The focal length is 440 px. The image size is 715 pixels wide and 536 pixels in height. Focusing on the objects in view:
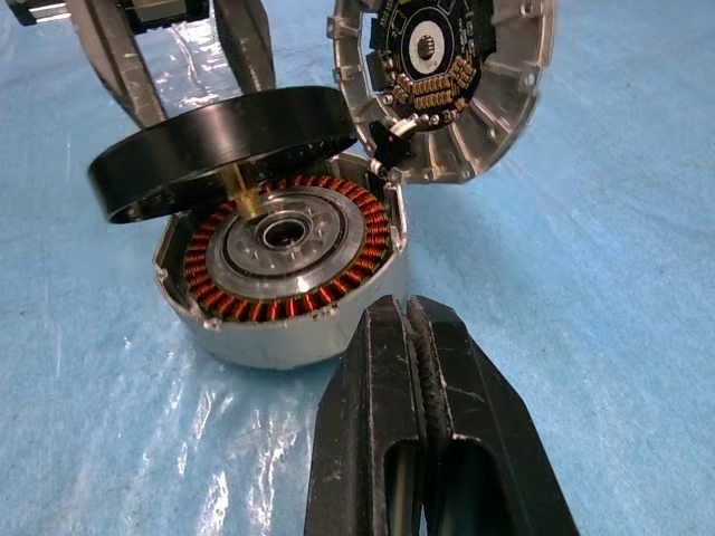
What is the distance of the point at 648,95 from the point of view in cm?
24.3

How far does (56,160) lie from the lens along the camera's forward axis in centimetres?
24.1

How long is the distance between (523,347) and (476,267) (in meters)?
0.04

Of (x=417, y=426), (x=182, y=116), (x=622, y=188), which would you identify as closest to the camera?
(x=417, y=426)

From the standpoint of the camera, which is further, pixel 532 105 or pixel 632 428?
pixel 632 428

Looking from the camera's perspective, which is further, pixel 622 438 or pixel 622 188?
pixel 622 188

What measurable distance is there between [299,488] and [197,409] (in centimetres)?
4.6

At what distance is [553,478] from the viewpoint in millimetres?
57

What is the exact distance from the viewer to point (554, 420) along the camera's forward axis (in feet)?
0.48

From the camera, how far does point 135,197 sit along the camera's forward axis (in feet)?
0.39

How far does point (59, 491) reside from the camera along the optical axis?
14.1 centimetres

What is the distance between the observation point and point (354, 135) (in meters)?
0.15

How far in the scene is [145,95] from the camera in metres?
0.14

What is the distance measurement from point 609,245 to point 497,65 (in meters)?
0.10

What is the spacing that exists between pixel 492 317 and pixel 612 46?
0.22m

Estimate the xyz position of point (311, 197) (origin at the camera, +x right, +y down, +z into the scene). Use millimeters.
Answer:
(-15, -27, 167)

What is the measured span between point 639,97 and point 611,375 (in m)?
0.18

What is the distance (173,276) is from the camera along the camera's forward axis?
0.15 m

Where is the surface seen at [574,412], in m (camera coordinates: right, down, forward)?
(0.075, 0.048, 0.146)

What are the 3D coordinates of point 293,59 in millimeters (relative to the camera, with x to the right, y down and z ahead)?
(-39, -138, 288)

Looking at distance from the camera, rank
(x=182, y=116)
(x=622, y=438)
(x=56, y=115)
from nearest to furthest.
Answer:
(x=182, y=116)
(x=622, y=438)
(x=56, y=115)

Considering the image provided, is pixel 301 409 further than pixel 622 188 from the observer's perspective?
No

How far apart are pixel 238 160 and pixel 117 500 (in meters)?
0.11
